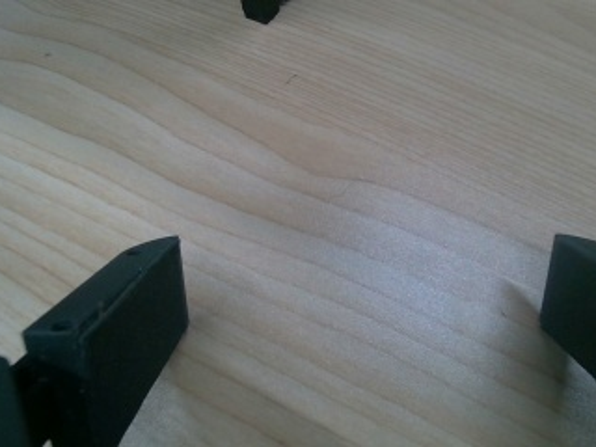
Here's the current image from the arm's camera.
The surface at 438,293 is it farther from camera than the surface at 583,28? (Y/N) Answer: N
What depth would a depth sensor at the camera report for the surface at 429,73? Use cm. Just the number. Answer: 9
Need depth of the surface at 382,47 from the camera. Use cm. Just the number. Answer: 10
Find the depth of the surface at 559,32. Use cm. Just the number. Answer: 9
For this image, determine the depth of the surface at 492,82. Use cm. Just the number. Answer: 9
